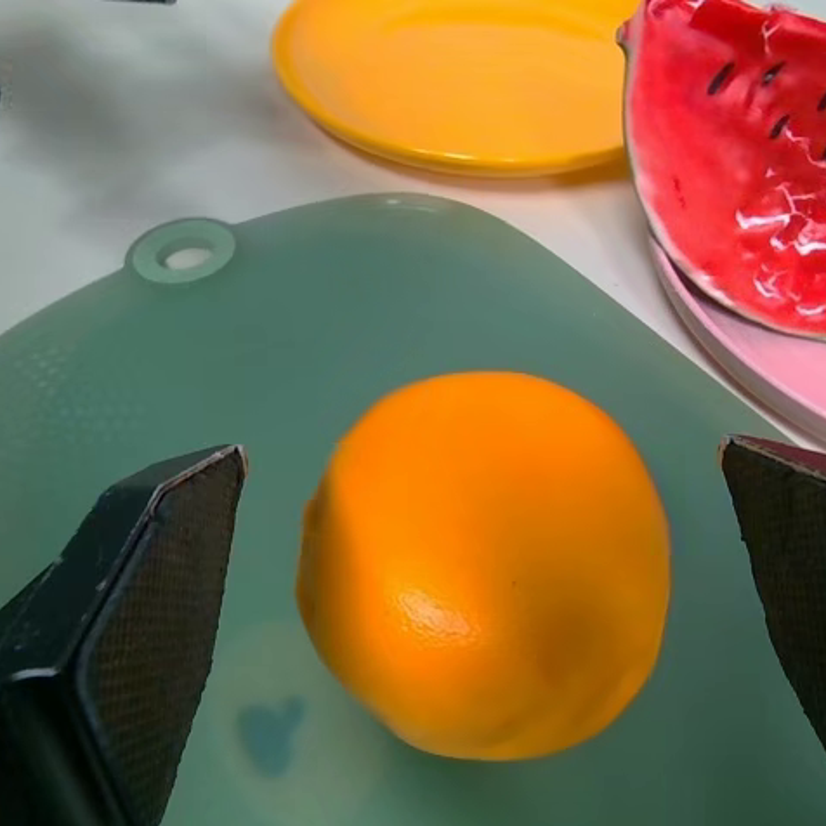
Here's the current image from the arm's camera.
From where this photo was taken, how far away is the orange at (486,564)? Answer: Close to 10.0 centimeters.
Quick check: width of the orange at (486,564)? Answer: roughly 6.1 centimeters
